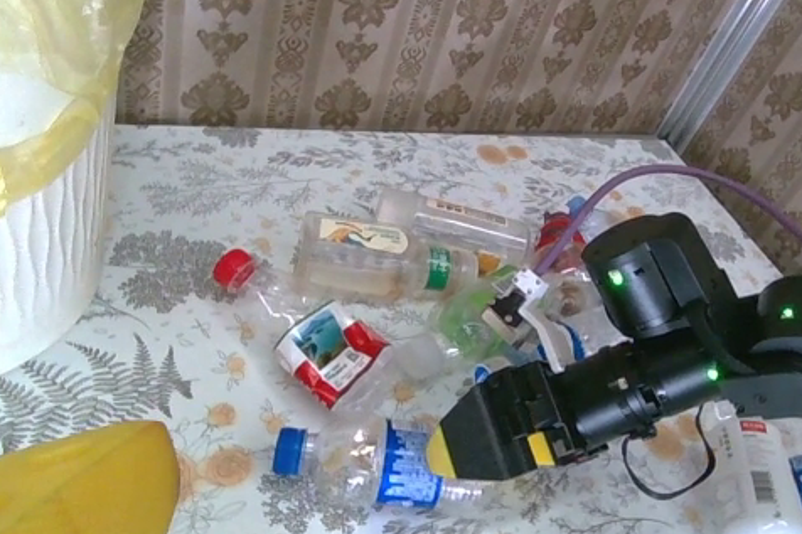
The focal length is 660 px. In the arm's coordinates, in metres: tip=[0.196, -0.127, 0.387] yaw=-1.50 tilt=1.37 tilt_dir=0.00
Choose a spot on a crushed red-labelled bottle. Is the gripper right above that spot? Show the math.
Crushed red-labelled bottle: at (329, 354)
Where the gripper would land: below the picture
Offset right in the picture: about -0.016 m
Offset up in the picture: about 0.269 m
Picture right, in the arm's axes = (cos(yaw), sin(yaw)) = (cos(-1.50), sin(-1.50)) = (0.071, -0.997)
Picture up, in the arm's axes = (-sin(yaw), cos(yaw)) = (0.997, 0.071)
Move = offset right * picture right + offset up * picture up = -0.016 * (0.071, -0.997) + 0.269 * (0.997, 0.071) = (0.267, 0.035) m
New position = tip + move = (0.196, -0.127) + (0.267, 0.035) = (0.463, -0.092) m
Length of the move = sqrt(0.267^2 + 0.035^2) = 0.269 m
Lined up (within 0.02 m)? 0.269 >= 0.02, so no
